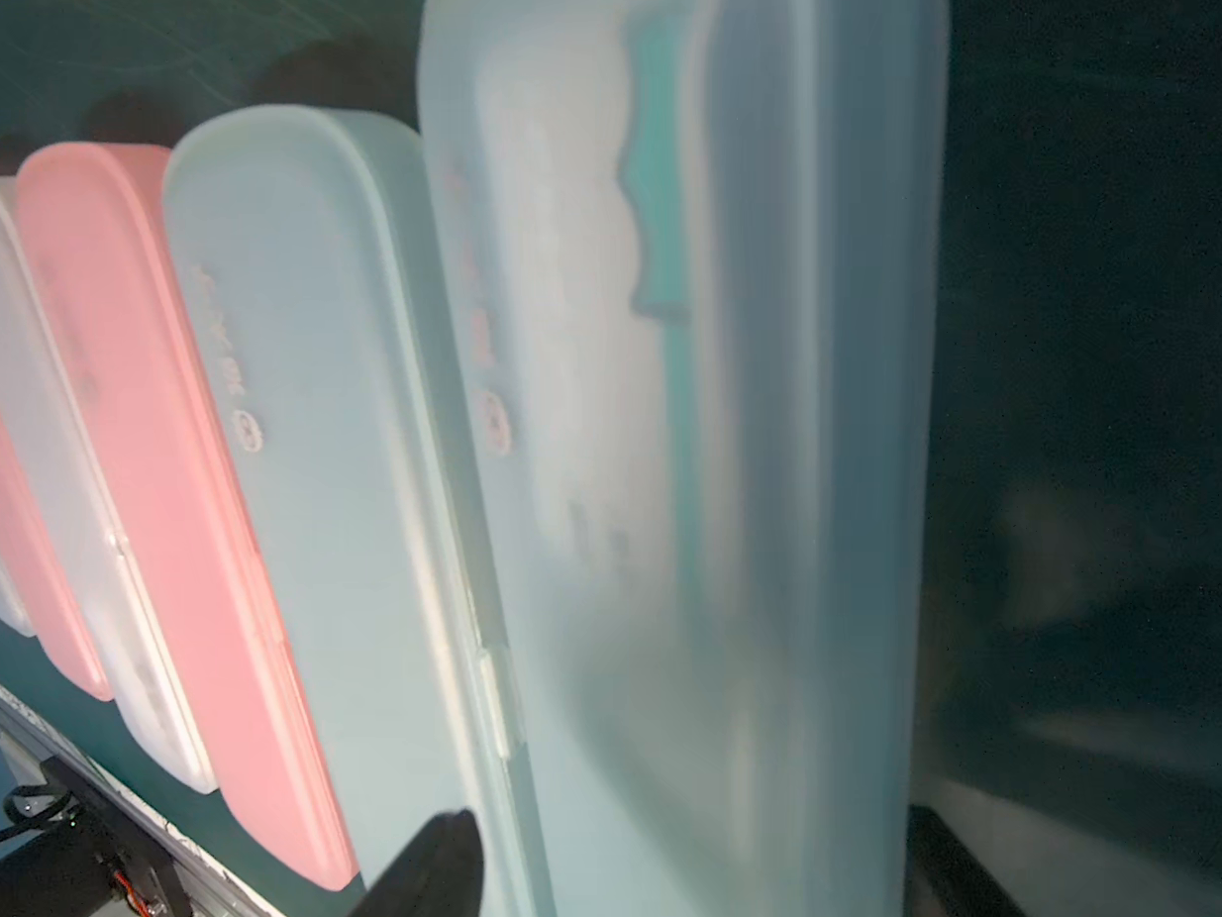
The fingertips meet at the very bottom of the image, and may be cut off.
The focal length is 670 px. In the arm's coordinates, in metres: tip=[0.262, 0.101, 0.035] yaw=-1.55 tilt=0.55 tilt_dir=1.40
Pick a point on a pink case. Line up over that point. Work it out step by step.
Pink case: pixel (89, 187)
Spot straight below the gripper: (705, 847)
Error right in the image ≈ -0.169 m
Error up in the image ≈ 0.085 m
Image right, in the arm's axes = (cos(yaw), sin(yaw)) = (cos(-1.55), sin(-1.55)) = (0.021, -1.000)
Image up, in the arm's axes = (-sin(yaw), cos(yaw)) = (1.000, 0.021)
Move = error right · image right + error up · image up = -0.169 · (0.021, -1.000) + 0.085 · (1.000, 0.021) = (0.081, 0.171) m
Target = tip + move = (0.262, 0.101) + (0.081, 0.171) = (0.343, 0.272) m
Distance to move = √(0.081² + 0.171²) = 0.189 m
Lined up already (within 0.02 m)? 0.189 ≥ 0.02, so no
